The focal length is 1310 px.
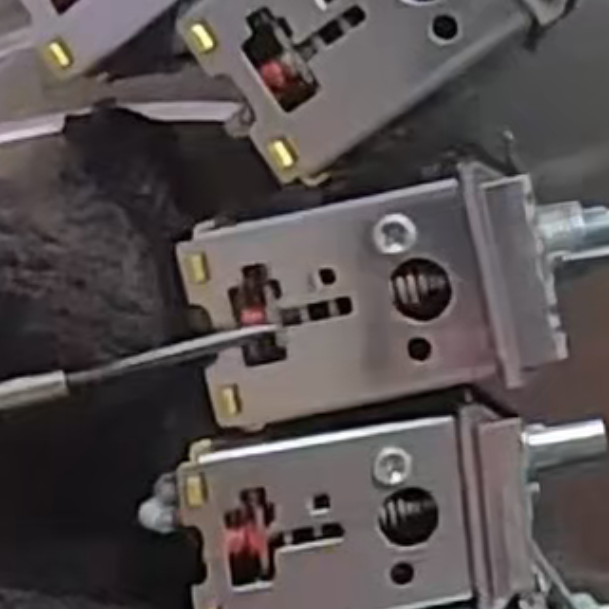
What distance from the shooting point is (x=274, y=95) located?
0.137 metres

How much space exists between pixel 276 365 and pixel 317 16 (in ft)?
0.123

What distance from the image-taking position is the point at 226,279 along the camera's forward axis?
0.461ft

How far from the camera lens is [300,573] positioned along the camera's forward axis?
0.478 feet

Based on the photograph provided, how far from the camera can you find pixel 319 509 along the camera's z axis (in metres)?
0.145

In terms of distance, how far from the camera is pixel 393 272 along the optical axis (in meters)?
0.138

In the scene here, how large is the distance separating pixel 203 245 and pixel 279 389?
0.058 ft

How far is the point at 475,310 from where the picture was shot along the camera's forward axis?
0.138 meters

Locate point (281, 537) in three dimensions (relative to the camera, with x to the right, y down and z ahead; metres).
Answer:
(-0.002, 0.025, 0.145)

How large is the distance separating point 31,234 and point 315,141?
3.0 centimetres

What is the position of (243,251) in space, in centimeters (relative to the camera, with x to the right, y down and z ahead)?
(-0.6, -0.6, 14.0)

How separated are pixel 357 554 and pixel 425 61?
55 mm

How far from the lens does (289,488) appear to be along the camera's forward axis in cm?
14.4

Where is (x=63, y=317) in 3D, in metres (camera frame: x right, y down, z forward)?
(-0.024, 0.001, 0.131)

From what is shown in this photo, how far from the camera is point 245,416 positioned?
0.143m

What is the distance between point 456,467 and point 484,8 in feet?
0.165

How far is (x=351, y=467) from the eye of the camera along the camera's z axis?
0.144 meters
